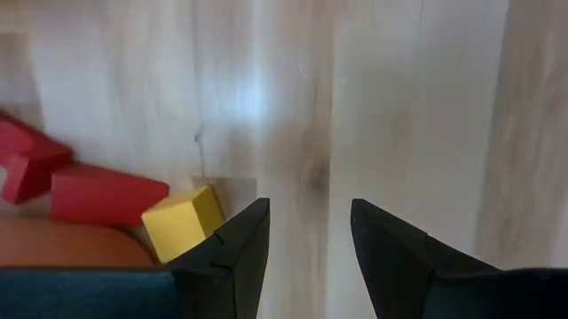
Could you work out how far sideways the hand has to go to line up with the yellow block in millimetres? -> left 65 mm
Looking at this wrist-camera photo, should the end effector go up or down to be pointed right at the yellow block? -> down
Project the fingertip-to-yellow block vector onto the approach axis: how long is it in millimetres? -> 34 mm
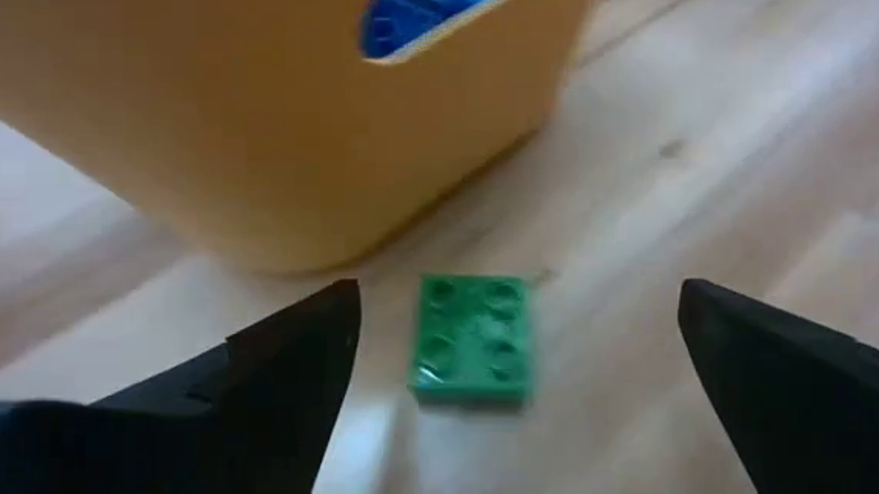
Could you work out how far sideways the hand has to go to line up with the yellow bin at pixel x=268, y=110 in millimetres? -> left 48 mm
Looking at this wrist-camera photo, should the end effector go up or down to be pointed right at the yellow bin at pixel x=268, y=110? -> up
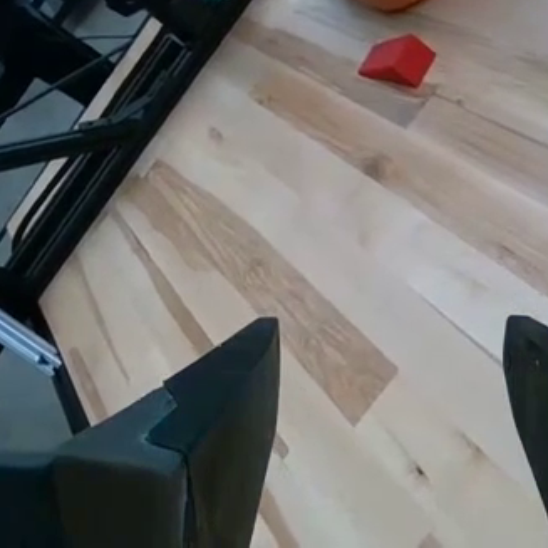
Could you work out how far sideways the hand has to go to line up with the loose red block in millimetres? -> right 34 mm
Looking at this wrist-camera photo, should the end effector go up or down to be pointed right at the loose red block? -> up
